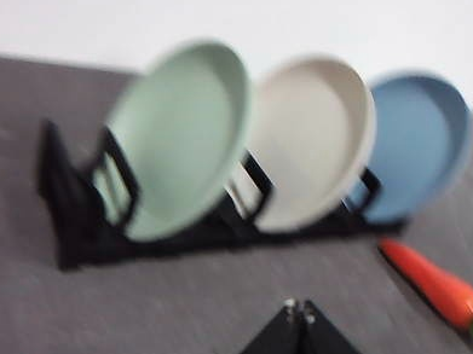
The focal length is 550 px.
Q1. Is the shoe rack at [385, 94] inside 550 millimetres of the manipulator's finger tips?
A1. not found

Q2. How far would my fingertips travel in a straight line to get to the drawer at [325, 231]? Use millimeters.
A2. drawer not visible

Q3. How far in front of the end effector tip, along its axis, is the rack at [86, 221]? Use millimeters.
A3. 339

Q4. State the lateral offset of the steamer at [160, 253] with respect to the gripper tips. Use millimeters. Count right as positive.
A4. steamer not visible

